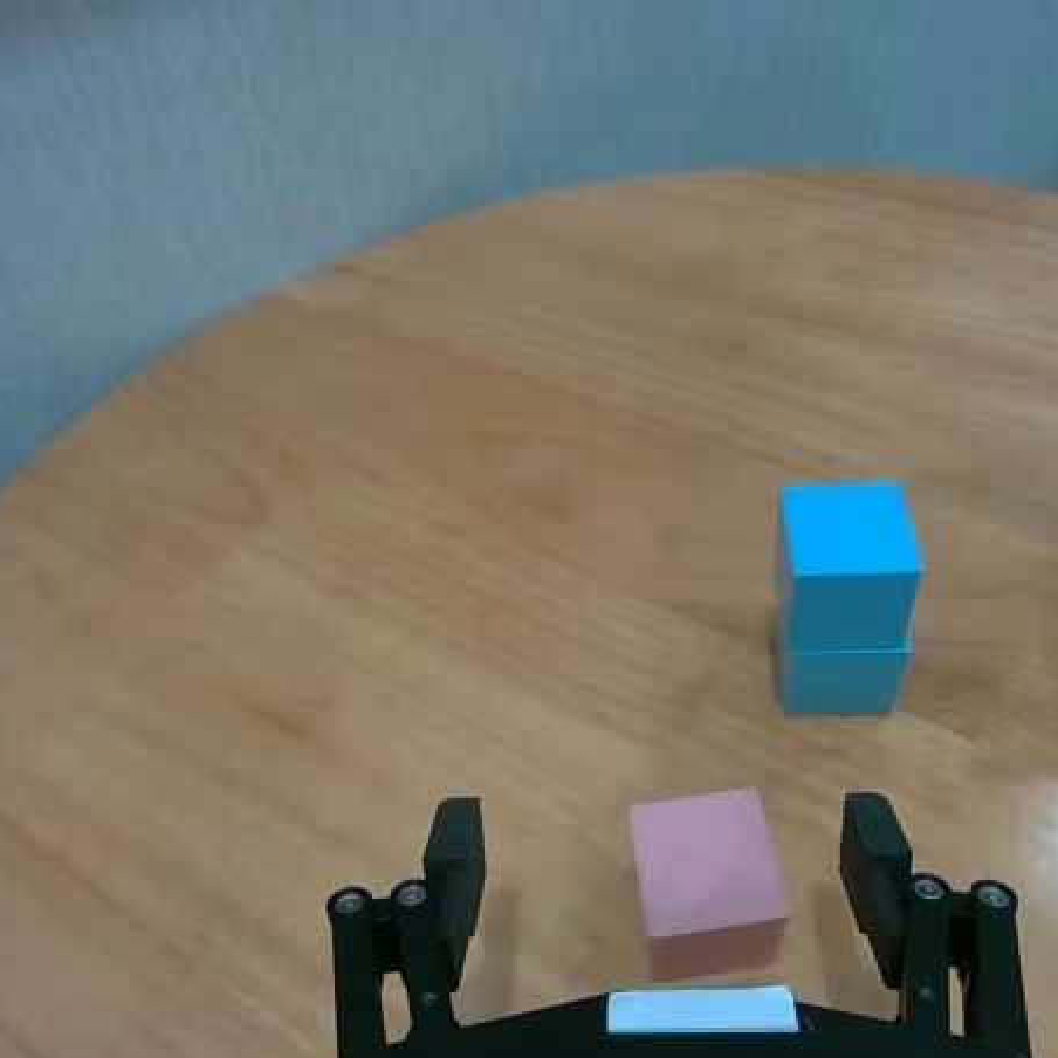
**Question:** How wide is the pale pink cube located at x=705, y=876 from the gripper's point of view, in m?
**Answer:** 0.030 m.

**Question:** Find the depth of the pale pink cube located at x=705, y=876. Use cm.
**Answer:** 19.5 cm.

